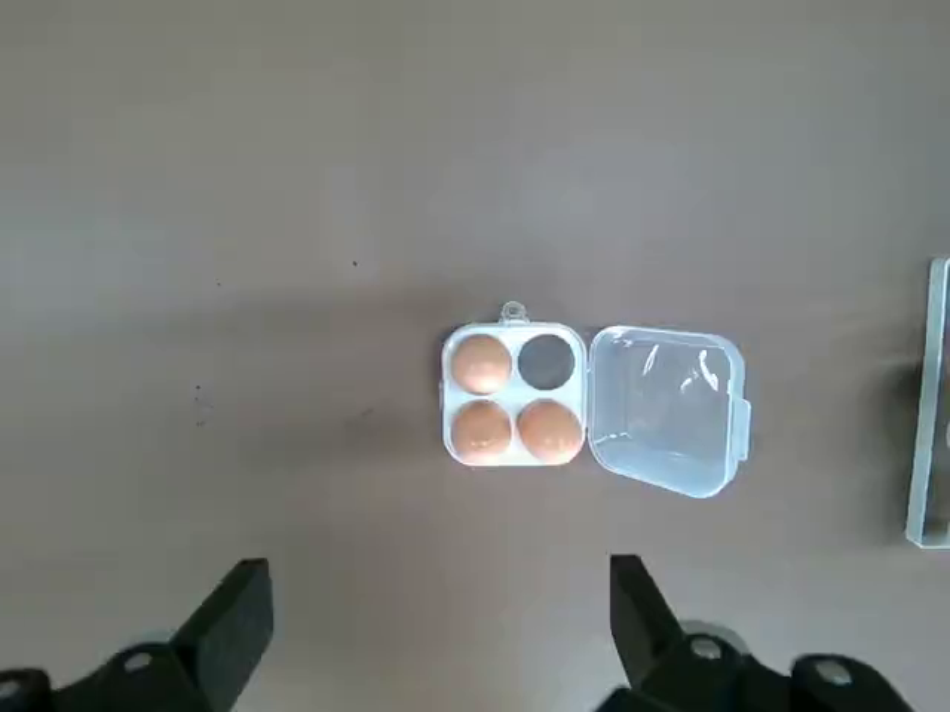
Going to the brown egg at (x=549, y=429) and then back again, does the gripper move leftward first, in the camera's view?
no

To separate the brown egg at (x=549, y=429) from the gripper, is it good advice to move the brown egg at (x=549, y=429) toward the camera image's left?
no

